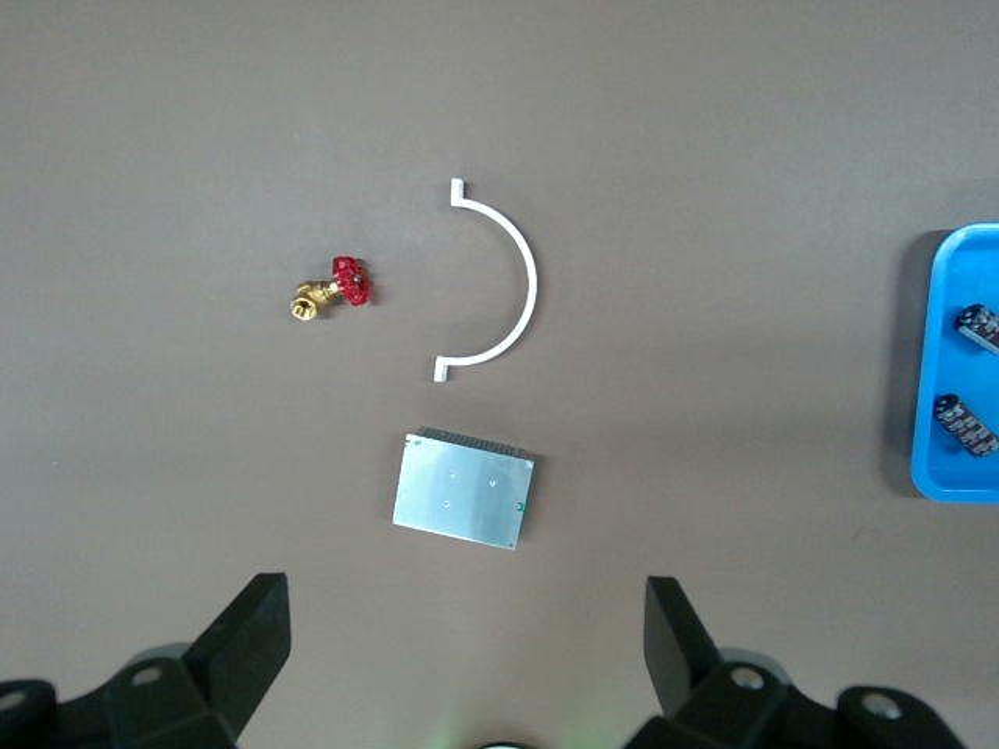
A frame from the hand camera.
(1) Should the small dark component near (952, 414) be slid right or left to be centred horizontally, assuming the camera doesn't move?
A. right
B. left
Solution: B
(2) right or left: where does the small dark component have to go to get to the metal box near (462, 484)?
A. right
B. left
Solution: B
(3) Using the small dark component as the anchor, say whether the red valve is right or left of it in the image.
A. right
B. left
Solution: B
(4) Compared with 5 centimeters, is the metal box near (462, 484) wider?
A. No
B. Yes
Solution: B
